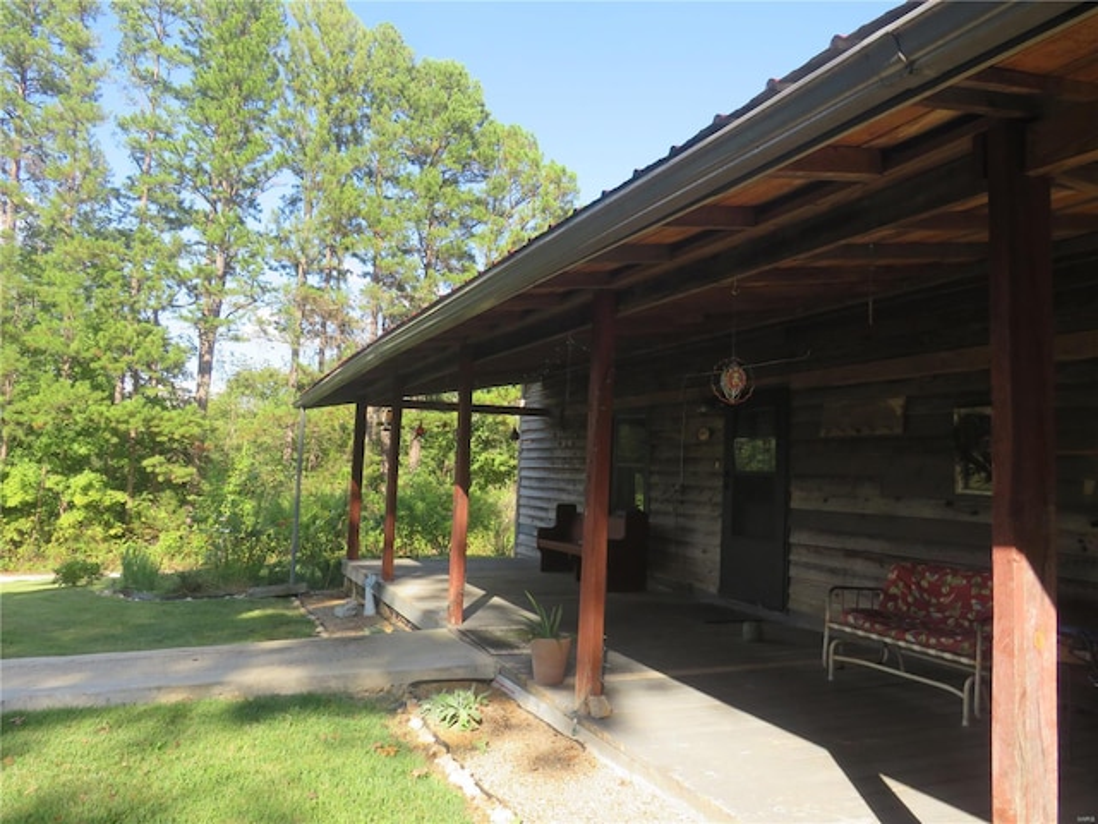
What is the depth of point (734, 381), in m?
4.61
